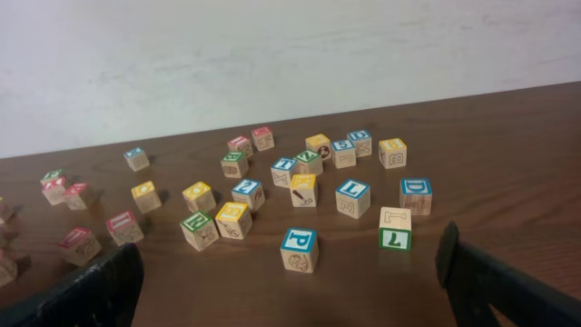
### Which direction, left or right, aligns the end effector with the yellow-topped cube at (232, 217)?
Left.

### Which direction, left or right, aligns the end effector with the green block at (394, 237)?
Right.

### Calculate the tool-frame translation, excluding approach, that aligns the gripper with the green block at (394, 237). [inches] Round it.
Move 4 inches right and 5 inches down.

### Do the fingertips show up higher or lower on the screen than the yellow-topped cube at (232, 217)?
The fingertips are lower in the photo.

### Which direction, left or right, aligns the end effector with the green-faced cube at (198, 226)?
Left.

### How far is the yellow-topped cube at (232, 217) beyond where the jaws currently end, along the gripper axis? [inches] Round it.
The yellow-topped cube at (232, 217): 8 inches.

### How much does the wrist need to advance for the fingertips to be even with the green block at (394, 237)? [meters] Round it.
Still 0.16 meters.

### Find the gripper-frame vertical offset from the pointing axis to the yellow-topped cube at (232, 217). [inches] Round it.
Go 5 inches down.

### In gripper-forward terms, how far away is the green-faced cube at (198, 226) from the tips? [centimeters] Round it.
Around 20 centimeters to go.

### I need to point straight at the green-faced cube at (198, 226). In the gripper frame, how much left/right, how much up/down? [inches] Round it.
Shift 4 inches left and 5 inches down.

